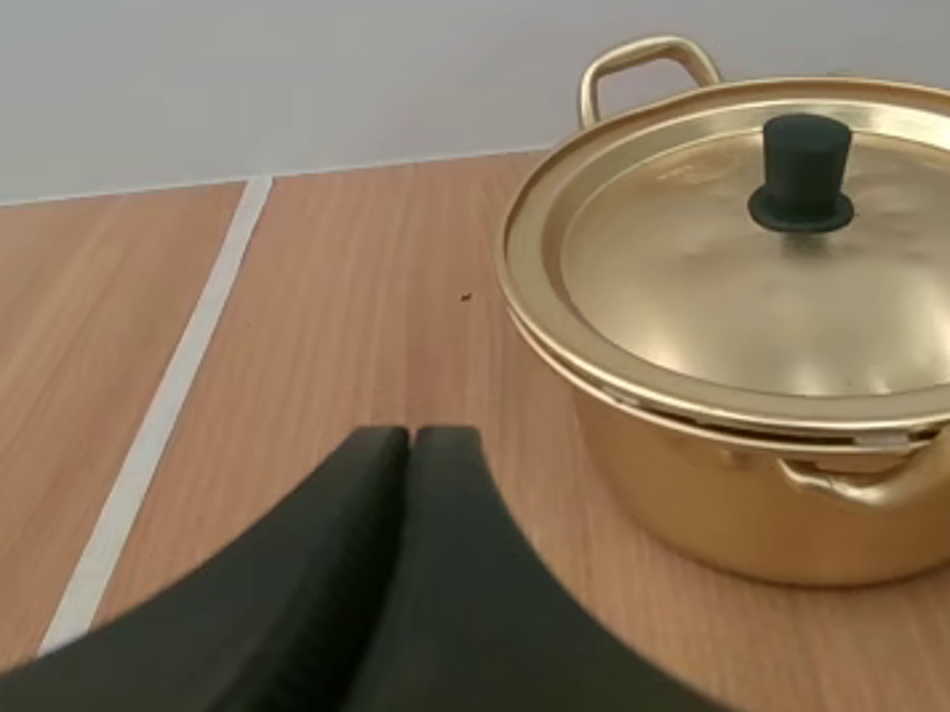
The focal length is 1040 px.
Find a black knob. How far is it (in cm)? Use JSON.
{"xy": [804, 169], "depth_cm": 26.5}
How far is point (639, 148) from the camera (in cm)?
33.4
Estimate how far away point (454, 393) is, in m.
0.353
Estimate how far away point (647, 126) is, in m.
0.340
